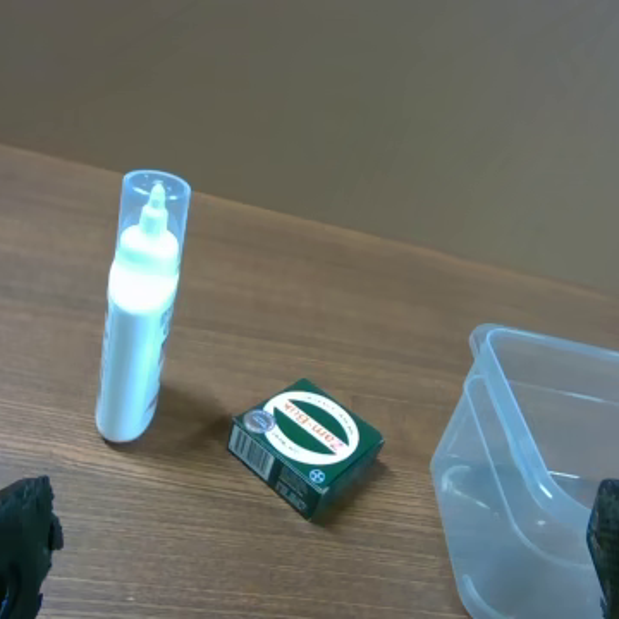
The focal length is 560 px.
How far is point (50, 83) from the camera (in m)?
0.530
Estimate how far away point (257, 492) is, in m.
0.295
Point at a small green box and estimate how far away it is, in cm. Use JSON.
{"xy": [303, 444], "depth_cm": 29.7}
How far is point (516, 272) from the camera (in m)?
0.652
